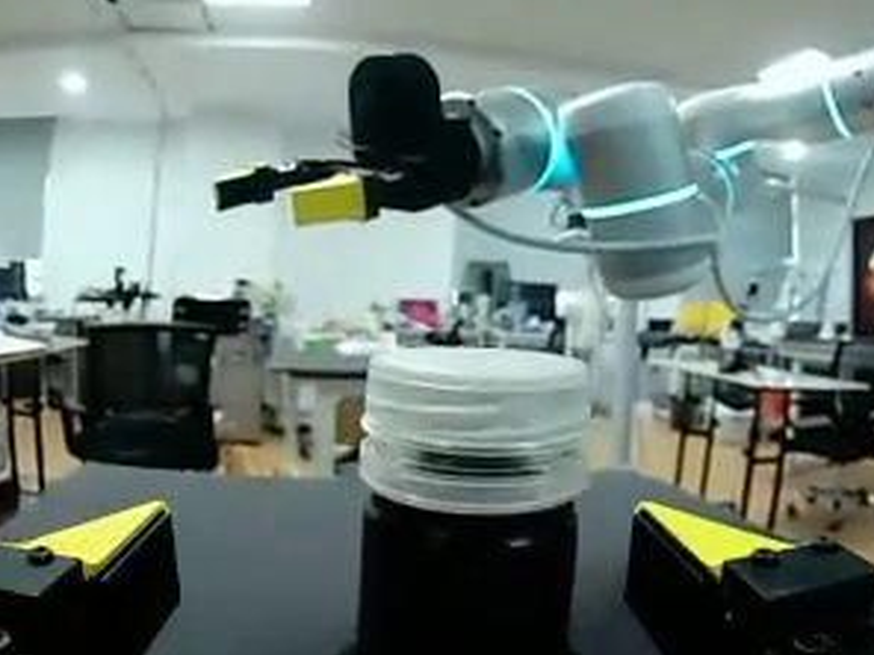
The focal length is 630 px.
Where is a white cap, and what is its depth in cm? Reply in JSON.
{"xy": [470, 429], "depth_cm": 9.1}
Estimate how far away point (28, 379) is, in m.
2.395
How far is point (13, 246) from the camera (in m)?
3.392
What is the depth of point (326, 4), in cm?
259.8
